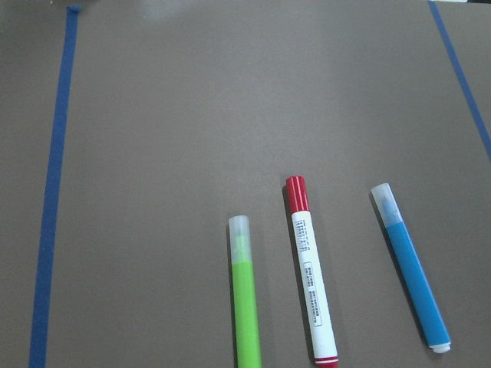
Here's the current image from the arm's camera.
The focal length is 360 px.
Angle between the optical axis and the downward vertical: 26°
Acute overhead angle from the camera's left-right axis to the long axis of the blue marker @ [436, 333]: 78°
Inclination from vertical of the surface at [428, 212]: 90°
